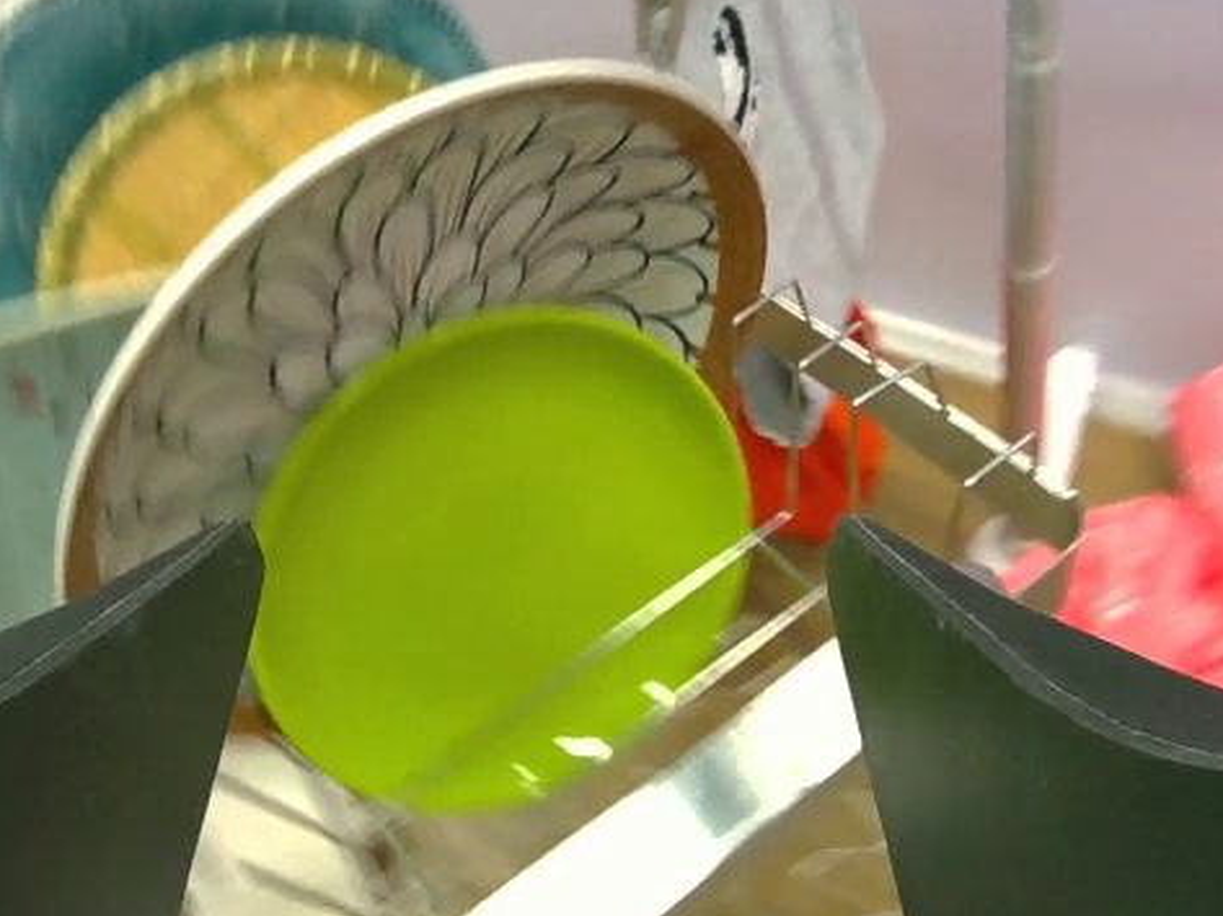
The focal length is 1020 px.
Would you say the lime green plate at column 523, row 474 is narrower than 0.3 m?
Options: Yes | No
Yes
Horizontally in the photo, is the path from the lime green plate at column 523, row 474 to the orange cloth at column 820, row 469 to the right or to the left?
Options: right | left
right
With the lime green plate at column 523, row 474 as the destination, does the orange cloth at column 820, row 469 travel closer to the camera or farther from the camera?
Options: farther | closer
closer
